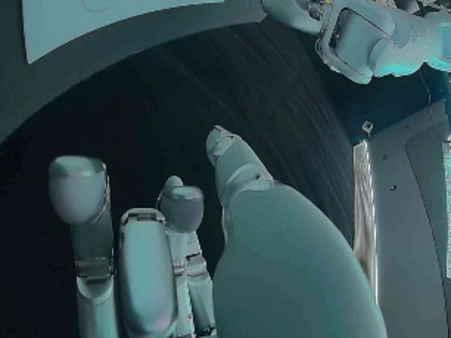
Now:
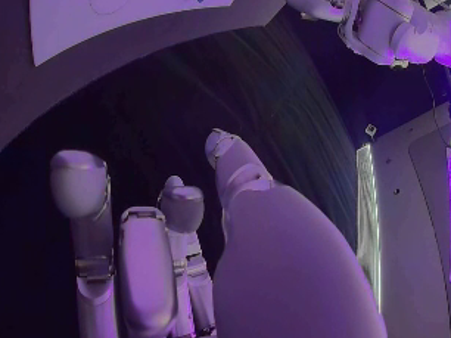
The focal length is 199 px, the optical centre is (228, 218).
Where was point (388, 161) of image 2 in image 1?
[385, 158]
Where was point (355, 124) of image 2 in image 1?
[352, 121]
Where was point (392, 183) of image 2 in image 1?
[389, 180]
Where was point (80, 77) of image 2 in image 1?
[73, 74]
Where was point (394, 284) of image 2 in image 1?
[391, 280]
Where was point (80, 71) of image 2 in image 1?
[73, 68]
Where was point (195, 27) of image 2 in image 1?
[189, 23]
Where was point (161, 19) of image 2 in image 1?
[154, 16]
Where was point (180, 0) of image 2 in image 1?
out of view
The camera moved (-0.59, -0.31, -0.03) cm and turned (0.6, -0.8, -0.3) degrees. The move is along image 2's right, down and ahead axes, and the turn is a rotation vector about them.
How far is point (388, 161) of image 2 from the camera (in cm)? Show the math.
Match in image 1: (385, 158)
Lens distortion: too large to triangulate
Estimated depth ≈ 215.5 cm
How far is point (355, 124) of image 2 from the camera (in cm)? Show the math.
Match in image 1: (352, 121)
Lens distortion: too large to triangulate
Estimated depth ≈ 254.1 cm
